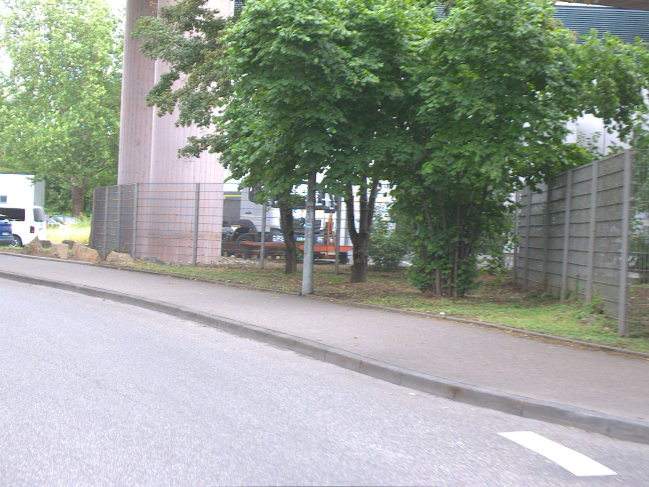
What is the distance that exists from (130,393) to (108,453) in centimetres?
281

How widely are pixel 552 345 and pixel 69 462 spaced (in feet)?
26.7

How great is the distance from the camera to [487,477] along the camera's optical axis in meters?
8.17

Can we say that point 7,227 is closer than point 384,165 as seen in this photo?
No

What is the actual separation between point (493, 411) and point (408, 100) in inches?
441

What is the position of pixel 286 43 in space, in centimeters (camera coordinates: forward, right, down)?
(2003, -54, -286)

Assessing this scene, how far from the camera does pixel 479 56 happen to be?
19716 millimetres

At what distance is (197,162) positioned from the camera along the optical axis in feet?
121

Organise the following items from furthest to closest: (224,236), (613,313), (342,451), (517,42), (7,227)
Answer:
(7,227) > (224,236) > (517,42) > (613,313) > (342,451)

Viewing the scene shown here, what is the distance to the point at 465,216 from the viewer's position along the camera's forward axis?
23700mm

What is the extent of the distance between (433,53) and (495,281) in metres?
9.38

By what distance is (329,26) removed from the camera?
19760 millimetres

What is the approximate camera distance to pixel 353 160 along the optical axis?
71.1 feet

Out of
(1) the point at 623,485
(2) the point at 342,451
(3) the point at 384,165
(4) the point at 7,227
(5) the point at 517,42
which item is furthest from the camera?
(4) the point at 7,227

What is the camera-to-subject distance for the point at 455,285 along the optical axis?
23.5m

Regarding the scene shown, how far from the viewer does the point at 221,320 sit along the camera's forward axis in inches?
716

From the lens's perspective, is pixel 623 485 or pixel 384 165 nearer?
pixel 623 485

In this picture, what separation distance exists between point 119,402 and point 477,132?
1057 cm

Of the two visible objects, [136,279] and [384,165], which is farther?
[136,279]

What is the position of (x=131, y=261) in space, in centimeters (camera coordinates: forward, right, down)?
(3463, -481, 46)

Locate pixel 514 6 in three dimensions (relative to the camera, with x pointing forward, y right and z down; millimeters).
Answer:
(19879, 2717, -3367)

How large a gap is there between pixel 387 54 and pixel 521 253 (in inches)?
219

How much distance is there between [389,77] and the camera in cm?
2158
